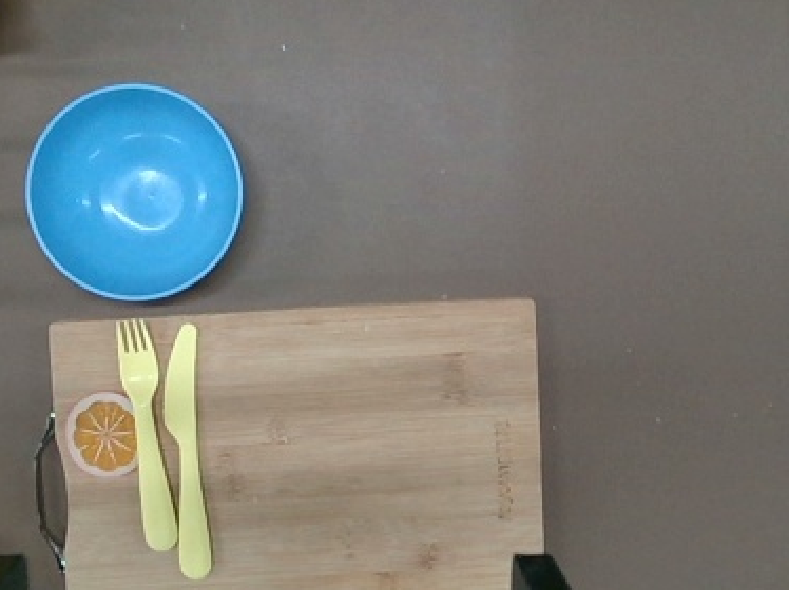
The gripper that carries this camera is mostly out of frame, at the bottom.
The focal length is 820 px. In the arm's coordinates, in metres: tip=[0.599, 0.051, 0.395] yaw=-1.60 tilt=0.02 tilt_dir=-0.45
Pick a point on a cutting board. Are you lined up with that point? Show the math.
Cutting board: at (370, 435)
Going straight down, the gripper lands at: (304, 315)
Offset right in the picture ≈ 0.042 m
Offset up in the picture ≈ -0.083 m
Picture right, in the arm's axes = (cos(yaw), sin(yaw)) = (cos(-1.60), sin(-1.60)) = (-0.029, -1.000)
Picture up, in the arm's axes = (-sin(yaw), cos(yaw)) = (1.000, -0.029)
Move = offset right × picture right + offset up × picture up = 0.042 × (-0.029, -1.000) + (-0.083) × (1.000, -0.029) = (-0.084, -0.040) m
New position = tip + move = (0.599, 0.051) + (-0.084, -0.040) = (0.515, 0.011) m
Distance to move = √((-0.084)² + (-0.040)²) = 0.093 m
Lined up (within 0.02 m)? 0.093 ≥ 0.02, so no
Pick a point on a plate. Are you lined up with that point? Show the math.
Plate: at (136, 171)
Going straight down, the gripper lands at: (304, 315)
Offset right in the picture ≈ -0.111 m
Offset up in the picture ≈ 0.100 m
Picture right, in the arm's axes = (cos(yaw), sin(yaw)) = (cos(-1.60), sin(-1.60)) = (-0.029, -1.000)
Picture up, in the arm's axes = (-sin(yaw), cos(yaw)) = (1.000, -0.029)
Move = offset right × picture right + offset up × picture up = -0.111 × (-0.029, -1.000) + 0.100 × (1.000, -0.029) = (0.103, 0.108) m
New position = tip + move = (0.599, 0.051) + (0.103, 0.108) = (0.702, 0.159) m
Distance to move = √(0.103² + 0.108²) = 0.149 m
Lined up (within 0.02 m)? 0.149 ≥ 0.02, so no
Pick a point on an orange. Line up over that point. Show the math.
Orange: at (102, 443)
Going straight down, the gripper lands at: (304, 315)
Offset right in the picture ≈ -0.139 m
Offset up in the picture ≈ -0.083 m
Picture right, in the arm's axes = (cos(yaw), sin(yaw)) = (cos(-1.60), sin(-1.60)) = (-0.029, -1.000)
Picture up, in the arm's axes = (-sin(yaw), cos(yaw)) = (1.000, -0.029)
Move = offset right × picture right + offset up × picture up = -0.139 × (-0.029, -1.000) + (-0.083) × (1.000, -0.029) = (-0.079, 0.141) m
New position = tip + move = (0.599, 0.051) + (-0.079, 0.141) = (0.520, 0.192) m
Distance to move = √((-0.079)² + 0.141²) = 0.162 m
Lined up to begin with (within 0.02 m)? 0.162 ≥ 0.02, so no
